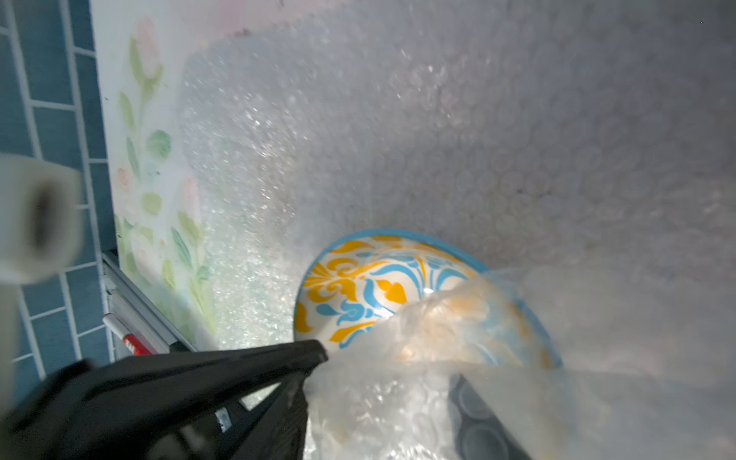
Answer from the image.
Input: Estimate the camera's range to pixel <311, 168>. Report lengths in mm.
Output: 171
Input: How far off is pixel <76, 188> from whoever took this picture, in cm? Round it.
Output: 35
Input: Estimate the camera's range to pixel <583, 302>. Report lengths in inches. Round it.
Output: 5
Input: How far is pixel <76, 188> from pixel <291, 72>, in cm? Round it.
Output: 40
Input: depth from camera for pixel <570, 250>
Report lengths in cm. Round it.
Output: 11
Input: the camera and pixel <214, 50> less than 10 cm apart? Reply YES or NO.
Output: NO
